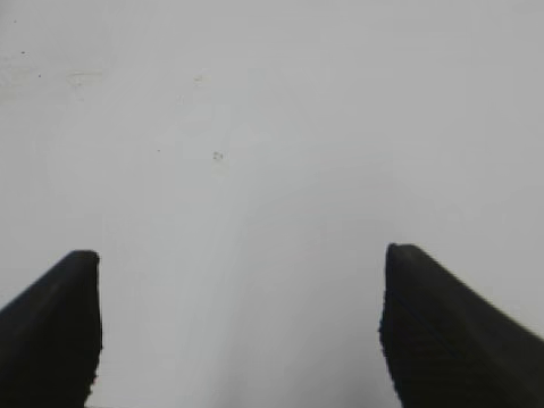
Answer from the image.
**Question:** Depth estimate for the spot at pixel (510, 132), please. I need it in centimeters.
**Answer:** 42.7 centimeters

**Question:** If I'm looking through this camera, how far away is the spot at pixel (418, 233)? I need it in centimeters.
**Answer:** 37.7 centimeters

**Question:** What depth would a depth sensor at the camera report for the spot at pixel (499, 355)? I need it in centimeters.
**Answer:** 8.0 centimeters

